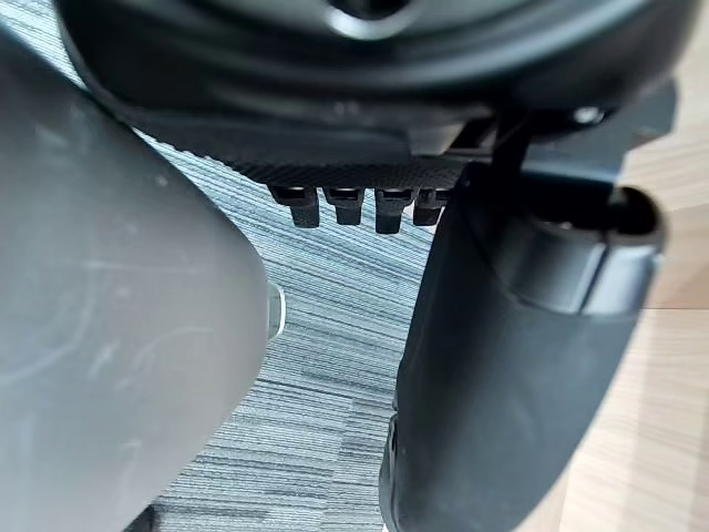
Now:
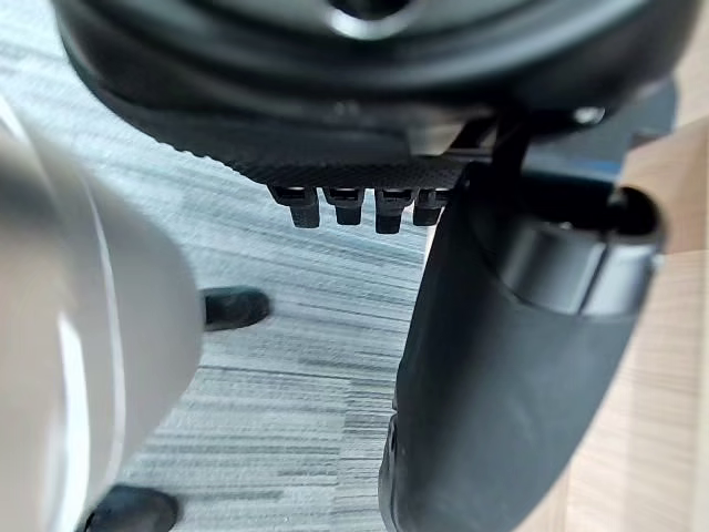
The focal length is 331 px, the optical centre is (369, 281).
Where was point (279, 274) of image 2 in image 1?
[294, 279]
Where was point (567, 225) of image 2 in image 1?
on the gripper
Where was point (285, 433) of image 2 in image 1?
[278, 449]
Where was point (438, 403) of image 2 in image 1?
on the gripper
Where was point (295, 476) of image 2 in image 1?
[283, 495]
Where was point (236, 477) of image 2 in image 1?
[221, 491]
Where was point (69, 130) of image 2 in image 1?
hidden
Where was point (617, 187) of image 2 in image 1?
on the gripper
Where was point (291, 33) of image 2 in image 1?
on the gripper
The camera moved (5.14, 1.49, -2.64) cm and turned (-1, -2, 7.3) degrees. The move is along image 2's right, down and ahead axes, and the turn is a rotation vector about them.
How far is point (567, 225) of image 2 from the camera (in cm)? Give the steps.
Match in image 1: it moves with the camera, so can't triangulate
Depth by eye ≈ 4.5 cm
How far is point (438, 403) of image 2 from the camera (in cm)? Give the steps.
Match in image 1: it moves with the camera, so can't triangulate
Depth by eye ≈ 6.1 cm
